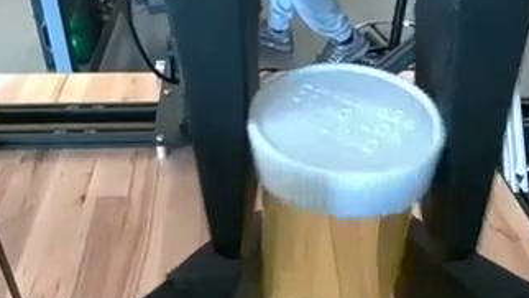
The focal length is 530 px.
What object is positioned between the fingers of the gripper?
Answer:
A clear container with a white lid
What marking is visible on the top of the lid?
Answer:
The top of the lid bears raised, embossed markings that resemble lettering.
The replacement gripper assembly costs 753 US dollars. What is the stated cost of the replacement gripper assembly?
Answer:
753 US dollars
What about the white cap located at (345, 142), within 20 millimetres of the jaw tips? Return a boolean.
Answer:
False
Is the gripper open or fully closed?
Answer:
The gripper is open, with its fingers apart on either side of an object.
